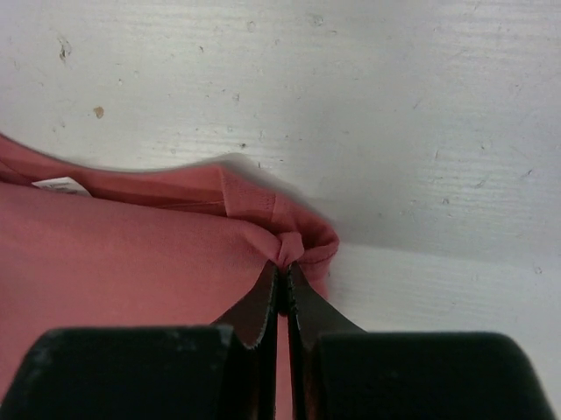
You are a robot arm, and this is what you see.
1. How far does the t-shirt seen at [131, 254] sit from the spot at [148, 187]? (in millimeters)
Roughly 35mm.
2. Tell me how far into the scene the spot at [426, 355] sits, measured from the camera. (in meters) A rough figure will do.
About 0.03m.
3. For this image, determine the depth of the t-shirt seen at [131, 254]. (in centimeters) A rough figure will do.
17cm, roughly.
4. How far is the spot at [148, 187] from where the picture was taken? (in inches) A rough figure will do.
Close to 7in.
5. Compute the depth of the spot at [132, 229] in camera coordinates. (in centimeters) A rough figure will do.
Close to 17cm.
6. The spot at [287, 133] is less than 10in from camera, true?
Yep
